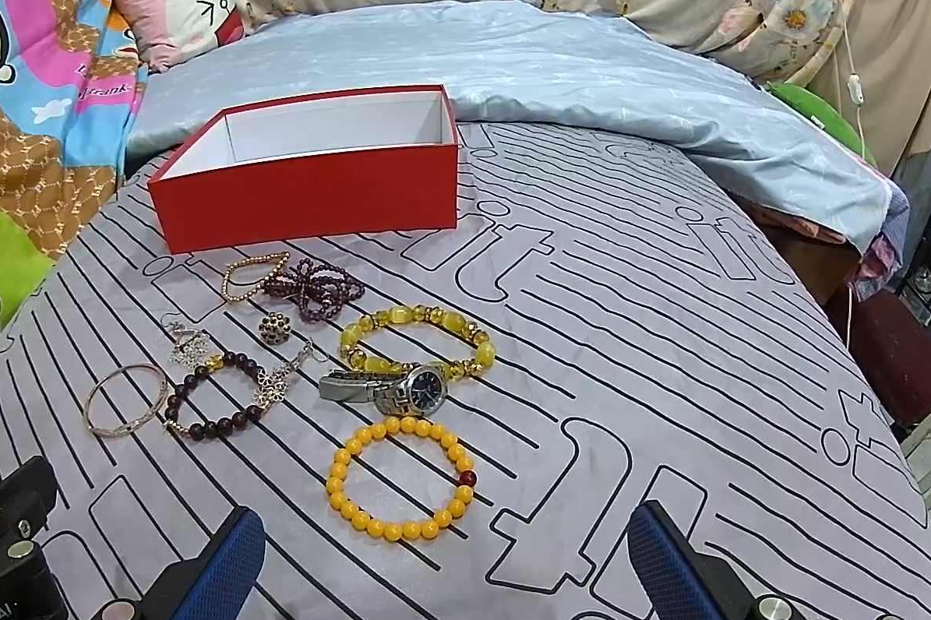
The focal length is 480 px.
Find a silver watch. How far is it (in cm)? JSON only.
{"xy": [412, 393], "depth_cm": 22.9}
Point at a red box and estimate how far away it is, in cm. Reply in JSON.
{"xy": [351, 161], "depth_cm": 29.0}
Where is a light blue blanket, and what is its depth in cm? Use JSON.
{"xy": [507, 59], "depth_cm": 62.4}
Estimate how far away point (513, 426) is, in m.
0.231
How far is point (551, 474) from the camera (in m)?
0.212
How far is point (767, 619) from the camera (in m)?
0.063
